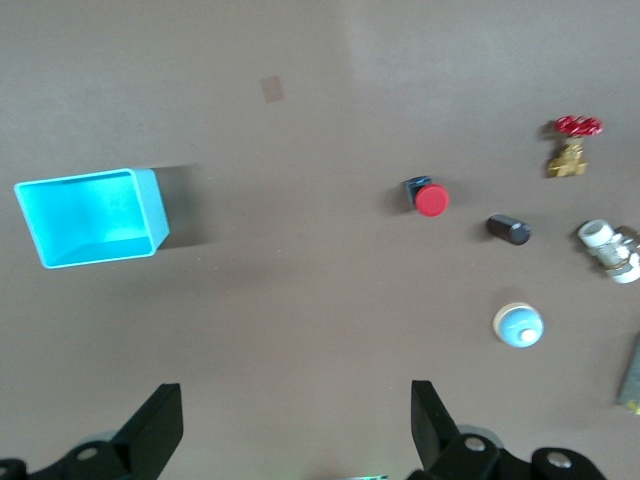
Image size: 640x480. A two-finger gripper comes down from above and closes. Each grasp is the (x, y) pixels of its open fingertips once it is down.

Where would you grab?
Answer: [[497, 245], [520, 211]]

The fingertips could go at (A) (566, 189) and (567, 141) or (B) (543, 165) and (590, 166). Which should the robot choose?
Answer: B

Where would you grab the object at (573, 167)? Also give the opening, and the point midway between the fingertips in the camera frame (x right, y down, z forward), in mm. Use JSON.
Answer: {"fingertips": [[552, 148], [584, 144]], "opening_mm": 41, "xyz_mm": [317, -127, 497]}

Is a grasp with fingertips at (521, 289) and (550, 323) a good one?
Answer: No

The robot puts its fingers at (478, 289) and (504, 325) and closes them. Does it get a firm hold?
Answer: No

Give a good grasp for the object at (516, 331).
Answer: [[487, 329], [544, 316]]

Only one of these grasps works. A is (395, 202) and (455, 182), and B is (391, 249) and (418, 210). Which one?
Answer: A

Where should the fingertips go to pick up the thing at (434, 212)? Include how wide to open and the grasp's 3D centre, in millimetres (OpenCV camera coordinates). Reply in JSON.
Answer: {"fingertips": [[410, 215], [440, 176]], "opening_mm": 59, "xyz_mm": [126, -59, 476]}

